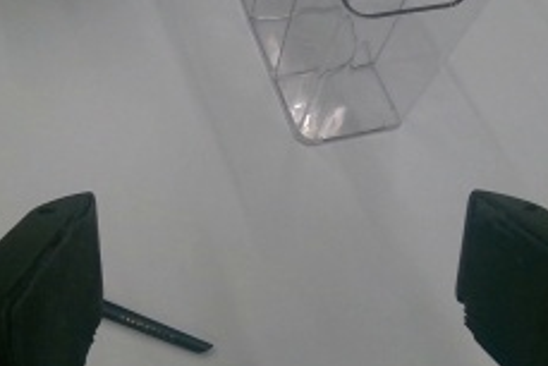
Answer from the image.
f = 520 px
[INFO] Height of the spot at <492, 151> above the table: 0 mm
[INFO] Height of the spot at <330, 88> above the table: 45 mm
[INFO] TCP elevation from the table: 113 mm
